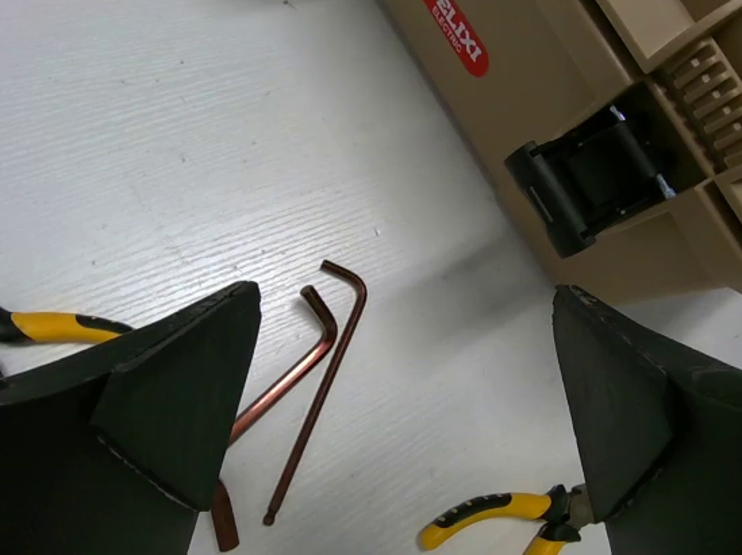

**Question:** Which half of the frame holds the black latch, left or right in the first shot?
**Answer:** right

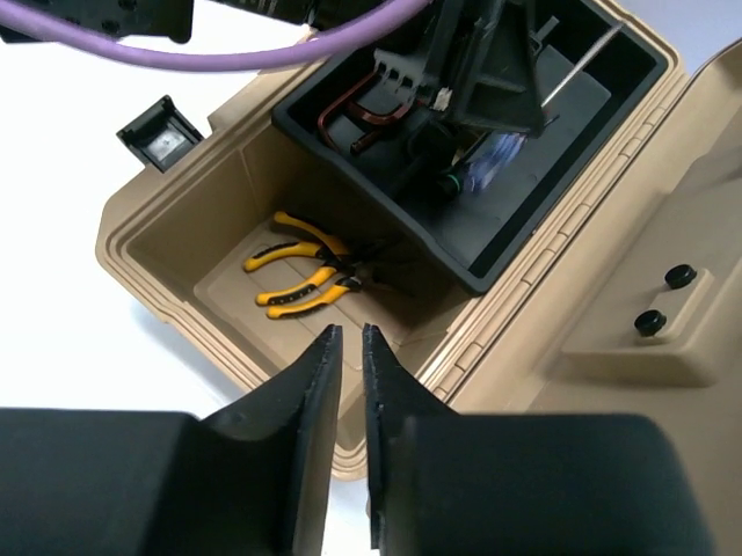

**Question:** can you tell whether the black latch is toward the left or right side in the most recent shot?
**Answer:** left

